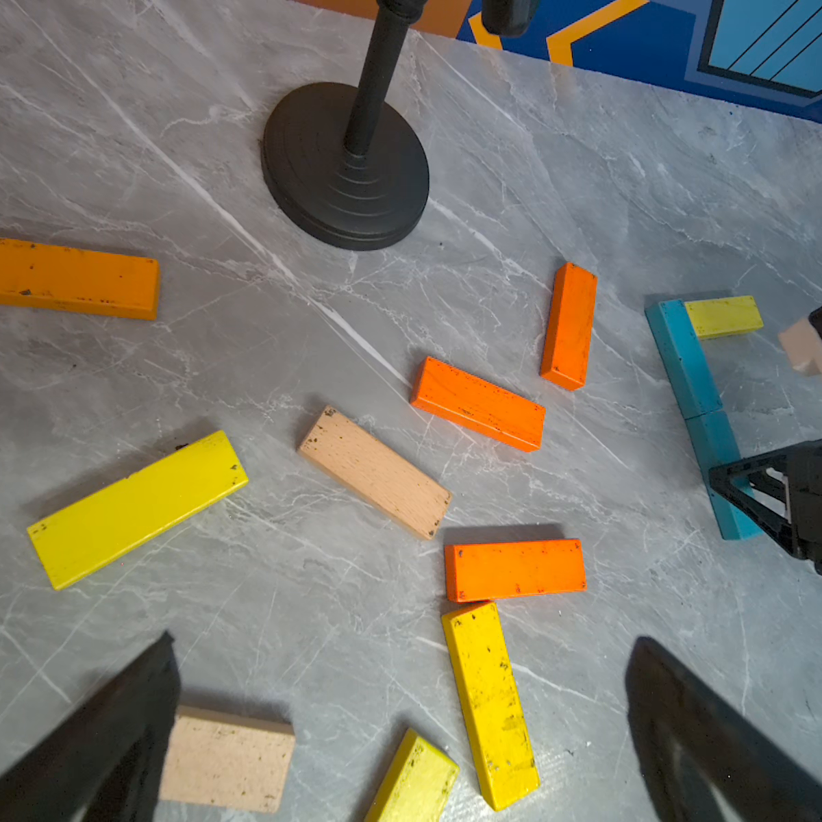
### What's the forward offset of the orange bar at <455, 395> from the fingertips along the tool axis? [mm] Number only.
198

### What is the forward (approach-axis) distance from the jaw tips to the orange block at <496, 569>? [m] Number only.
0.14

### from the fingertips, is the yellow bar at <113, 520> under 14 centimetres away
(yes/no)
No.

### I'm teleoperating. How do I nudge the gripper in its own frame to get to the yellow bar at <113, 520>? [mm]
134 left, then 52 down, then 103 forward

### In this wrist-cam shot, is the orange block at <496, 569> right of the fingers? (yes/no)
Yes.

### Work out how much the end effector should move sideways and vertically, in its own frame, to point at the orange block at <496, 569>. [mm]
52 right, then 116 down

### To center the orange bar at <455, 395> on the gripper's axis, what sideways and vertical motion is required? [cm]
3 right, then 4 down

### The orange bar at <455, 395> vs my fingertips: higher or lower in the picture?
Higher.

